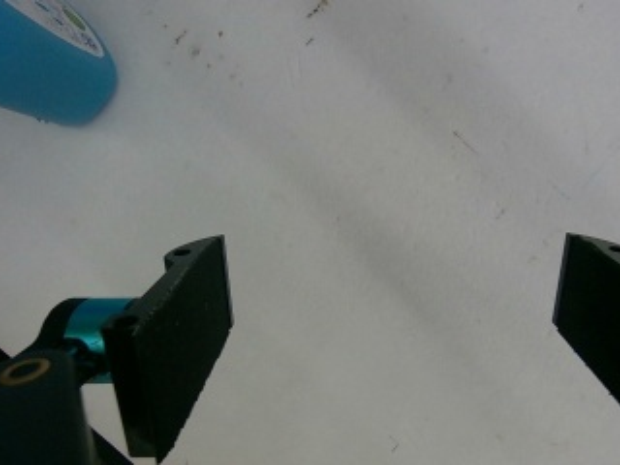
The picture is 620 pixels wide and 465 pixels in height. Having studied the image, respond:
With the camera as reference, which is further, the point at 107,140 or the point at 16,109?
the point at 107,140

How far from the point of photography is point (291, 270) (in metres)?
0.21

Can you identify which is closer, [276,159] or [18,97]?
[18,97]

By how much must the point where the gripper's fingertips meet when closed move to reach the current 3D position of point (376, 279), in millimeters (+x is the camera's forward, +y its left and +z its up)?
(99, -15, -18)

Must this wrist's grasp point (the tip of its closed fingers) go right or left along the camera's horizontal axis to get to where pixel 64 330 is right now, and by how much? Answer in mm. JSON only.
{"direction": "left", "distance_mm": 62}

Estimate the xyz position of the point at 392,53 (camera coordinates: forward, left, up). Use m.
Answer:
(0.203, -0.041, 0.088)

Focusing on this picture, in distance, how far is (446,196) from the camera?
0.20 m

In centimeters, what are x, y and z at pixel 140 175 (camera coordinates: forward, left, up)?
(22.2, 8.5, 2.9)

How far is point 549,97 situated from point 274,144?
0.14 meters

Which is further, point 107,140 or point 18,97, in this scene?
point 107,140

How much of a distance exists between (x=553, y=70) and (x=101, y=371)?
22.1cm

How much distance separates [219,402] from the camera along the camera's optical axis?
0.22 metres

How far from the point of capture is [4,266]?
9.19 inches

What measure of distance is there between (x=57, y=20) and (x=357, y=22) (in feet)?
0.42

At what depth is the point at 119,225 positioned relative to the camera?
0.736 feet

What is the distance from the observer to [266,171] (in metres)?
0.21

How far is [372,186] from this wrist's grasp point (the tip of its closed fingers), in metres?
0.10

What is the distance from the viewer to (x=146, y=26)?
8.54 inches

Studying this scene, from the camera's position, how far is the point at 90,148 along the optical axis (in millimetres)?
224

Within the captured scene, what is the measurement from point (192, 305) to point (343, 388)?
0.15m

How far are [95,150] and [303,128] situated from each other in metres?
0.11

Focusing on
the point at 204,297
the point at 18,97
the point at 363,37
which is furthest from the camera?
the point at 363,37

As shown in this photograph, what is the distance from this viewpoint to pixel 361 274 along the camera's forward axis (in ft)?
0.69

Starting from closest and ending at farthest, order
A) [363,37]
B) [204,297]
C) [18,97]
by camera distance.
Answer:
[204,297], [18,97], [363,37]

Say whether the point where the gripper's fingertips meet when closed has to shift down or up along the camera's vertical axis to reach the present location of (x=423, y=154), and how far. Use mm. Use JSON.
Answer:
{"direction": "up", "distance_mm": 45}

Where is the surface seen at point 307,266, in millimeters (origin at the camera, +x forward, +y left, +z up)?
(214, 1, -17)

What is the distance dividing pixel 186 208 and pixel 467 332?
155mm
